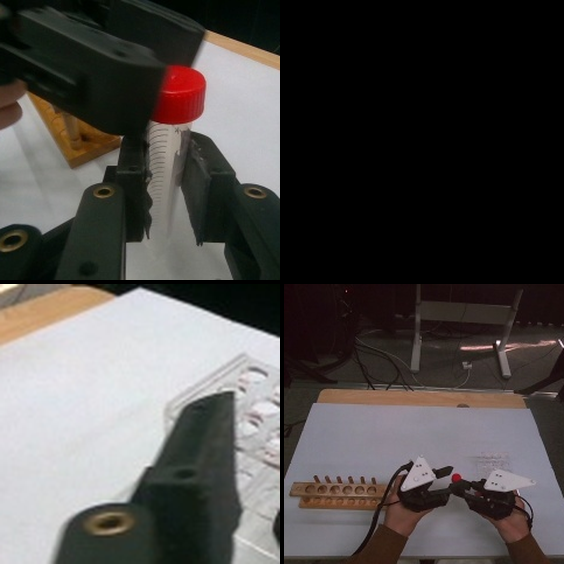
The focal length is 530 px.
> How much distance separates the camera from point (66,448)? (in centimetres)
38.5
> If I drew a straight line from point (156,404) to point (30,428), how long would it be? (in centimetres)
9.1
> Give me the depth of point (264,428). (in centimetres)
27.5
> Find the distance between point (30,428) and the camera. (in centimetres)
40.4
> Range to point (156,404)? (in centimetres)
42.0
